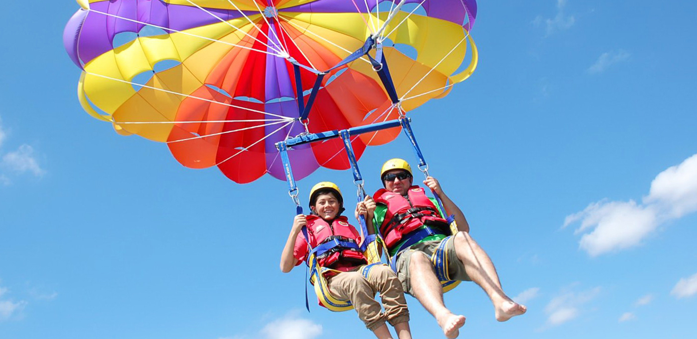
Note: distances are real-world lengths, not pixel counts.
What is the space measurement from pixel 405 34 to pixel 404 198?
7.36 ft

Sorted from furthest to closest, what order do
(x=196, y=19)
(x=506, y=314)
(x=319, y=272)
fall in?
(x=196, y=19)
(x=319, y=272)
(x=506, y=314)

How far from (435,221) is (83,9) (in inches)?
160

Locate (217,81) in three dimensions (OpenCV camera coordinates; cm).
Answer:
(-148, -99, 676)

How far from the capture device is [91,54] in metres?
6.14

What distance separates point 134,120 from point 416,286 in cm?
373

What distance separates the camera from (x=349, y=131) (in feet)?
17.9

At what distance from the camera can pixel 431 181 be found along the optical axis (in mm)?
4902

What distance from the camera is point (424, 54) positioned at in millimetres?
6676

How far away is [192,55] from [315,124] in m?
1.62

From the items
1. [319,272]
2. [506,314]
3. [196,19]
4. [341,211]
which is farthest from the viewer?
[196,19]

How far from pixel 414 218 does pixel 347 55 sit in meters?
2.63

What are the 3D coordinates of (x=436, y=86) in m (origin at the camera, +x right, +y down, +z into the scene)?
(1.01, -0.96, 6.95)

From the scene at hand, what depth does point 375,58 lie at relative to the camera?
5.43m

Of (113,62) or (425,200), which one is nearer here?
(425,200)

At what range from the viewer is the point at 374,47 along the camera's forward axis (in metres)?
4.98

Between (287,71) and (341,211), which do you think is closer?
(341,211)

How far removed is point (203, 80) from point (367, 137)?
207 cm

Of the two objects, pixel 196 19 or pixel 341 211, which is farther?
pixel 196 19

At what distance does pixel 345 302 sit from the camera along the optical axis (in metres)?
4.61

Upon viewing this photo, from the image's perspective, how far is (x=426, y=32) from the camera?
6.64 m

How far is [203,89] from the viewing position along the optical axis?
6.74 meters

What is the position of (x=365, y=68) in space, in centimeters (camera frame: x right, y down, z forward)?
(20, -119, 705)
